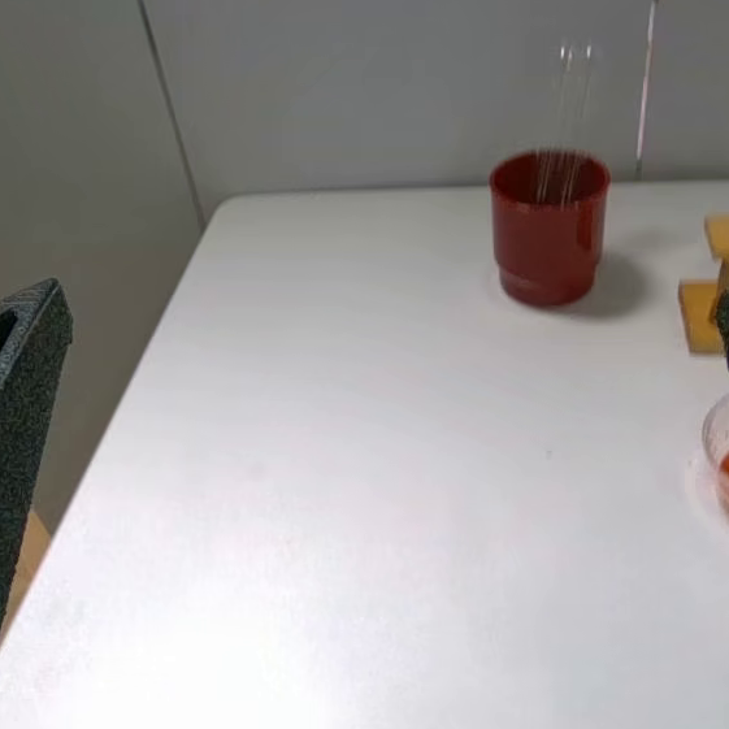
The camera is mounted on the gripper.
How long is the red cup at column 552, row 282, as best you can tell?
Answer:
0.112 m
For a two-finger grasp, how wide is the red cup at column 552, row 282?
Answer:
0.073 m
